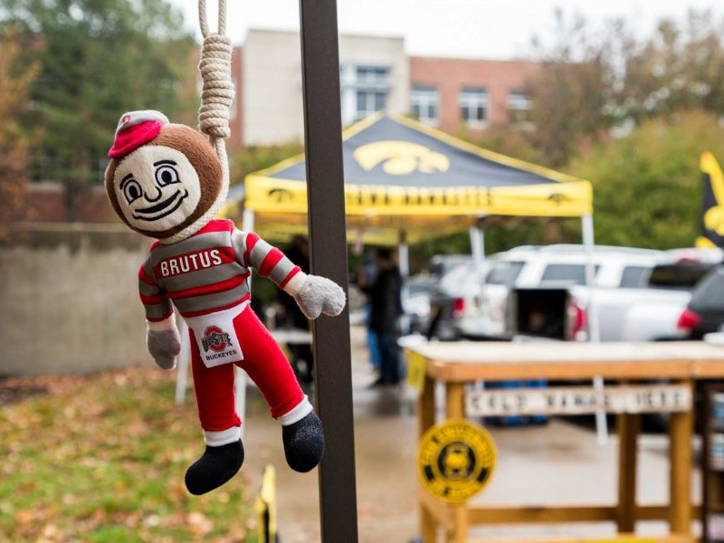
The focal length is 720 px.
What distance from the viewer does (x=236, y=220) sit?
16.7 feet

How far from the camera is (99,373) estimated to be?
10790 millimetres

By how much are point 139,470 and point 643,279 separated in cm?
572

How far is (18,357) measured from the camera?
34.0 feet

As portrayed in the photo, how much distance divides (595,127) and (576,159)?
2.98 m

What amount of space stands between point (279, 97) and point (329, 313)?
2299 cm

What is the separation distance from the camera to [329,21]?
808 millimetres

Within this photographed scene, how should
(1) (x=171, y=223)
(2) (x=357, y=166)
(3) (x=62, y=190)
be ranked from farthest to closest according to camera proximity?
(3) (x=62, y=190) > (2) (x=357, y=166) > (1) (x=171, y=223)

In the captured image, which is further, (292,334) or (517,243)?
(517,243)

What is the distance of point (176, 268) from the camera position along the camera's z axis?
658 mm

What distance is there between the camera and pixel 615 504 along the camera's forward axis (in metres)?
3.98

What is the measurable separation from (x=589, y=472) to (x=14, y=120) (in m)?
11.4

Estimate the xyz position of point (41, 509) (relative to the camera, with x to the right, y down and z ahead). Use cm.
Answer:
(-207, 154, 465)

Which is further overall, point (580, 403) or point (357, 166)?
point (357, 166)

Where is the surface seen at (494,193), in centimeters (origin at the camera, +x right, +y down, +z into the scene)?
(107, -63, 582)

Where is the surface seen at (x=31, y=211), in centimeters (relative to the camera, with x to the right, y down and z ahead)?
(-511, -93, 1116)

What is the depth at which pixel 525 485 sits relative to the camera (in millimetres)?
5309

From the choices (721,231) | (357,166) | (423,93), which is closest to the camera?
(357,166)

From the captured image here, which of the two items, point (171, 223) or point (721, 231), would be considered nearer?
point (171, 223)

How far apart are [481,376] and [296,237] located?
1036mm

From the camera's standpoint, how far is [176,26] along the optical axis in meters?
14.6

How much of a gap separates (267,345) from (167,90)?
44.0 ft

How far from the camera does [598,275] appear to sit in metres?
8.65
